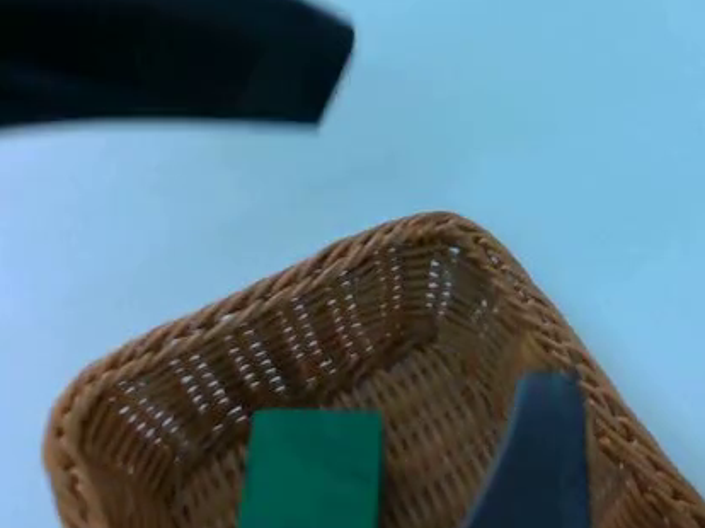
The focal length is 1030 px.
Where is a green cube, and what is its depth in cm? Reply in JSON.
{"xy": [314, 465], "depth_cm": 38.2}
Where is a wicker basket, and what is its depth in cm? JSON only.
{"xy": [416, 322], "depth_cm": 46.5}
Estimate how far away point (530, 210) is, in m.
0.53
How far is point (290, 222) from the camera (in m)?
0.52
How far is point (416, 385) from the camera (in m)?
0.46
